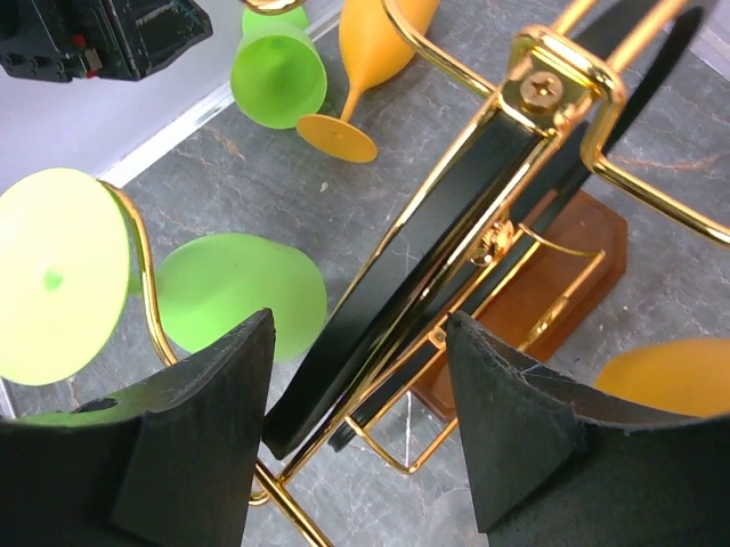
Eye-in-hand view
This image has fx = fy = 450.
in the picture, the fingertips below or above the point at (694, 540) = above
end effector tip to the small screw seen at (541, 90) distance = 8.8 centimeters
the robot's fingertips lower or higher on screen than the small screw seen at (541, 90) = lower
